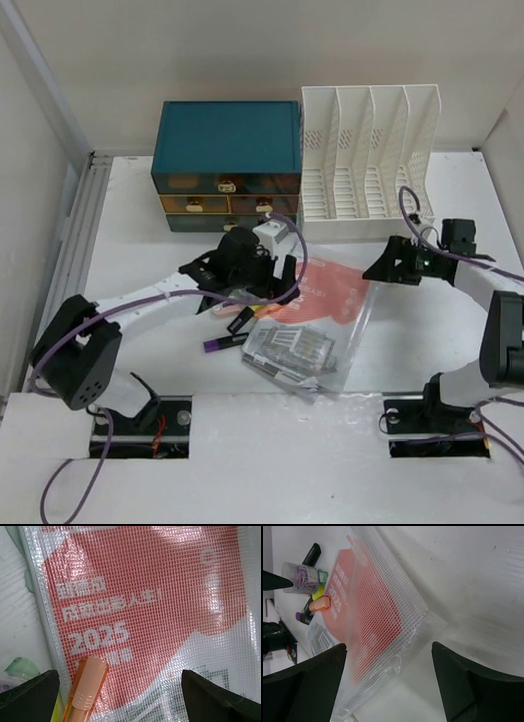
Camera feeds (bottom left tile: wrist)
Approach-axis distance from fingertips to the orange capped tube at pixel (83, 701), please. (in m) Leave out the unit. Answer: 0.009
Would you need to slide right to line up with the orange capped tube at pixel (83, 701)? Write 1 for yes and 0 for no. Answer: 0
